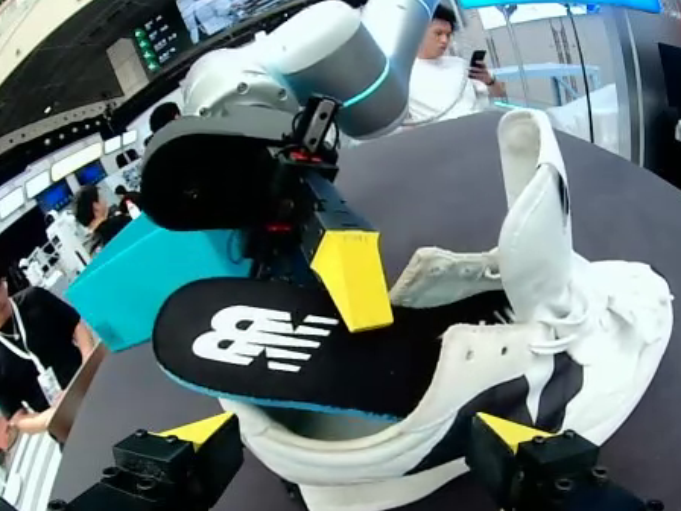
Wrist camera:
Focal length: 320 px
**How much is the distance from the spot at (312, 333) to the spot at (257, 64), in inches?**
~9.2in

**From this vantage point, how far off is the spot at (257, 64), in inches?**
It's 9.2in away.

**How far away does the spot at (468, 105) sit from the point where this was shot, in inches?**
Approximately 51.5in.

